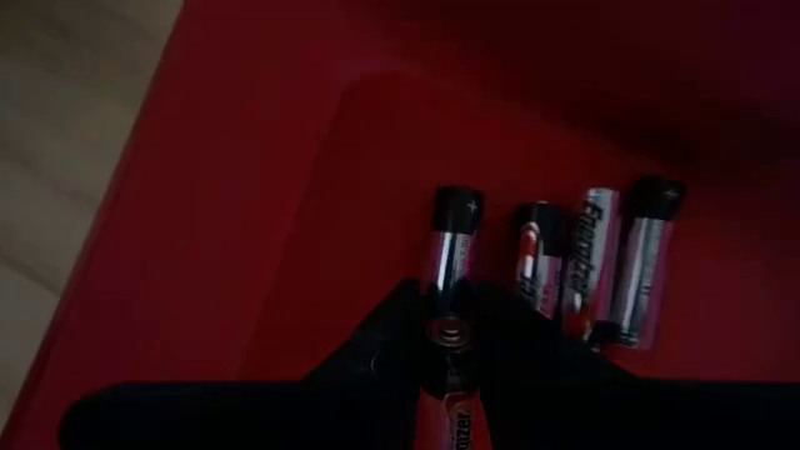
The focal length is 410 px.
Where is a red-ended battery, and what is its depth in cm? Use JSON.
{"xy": [595, 231], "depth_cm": 11.0}
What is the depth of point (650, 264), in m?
0.110
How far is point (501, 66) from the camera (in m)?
0.119
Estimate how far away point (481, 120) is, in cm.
12.3
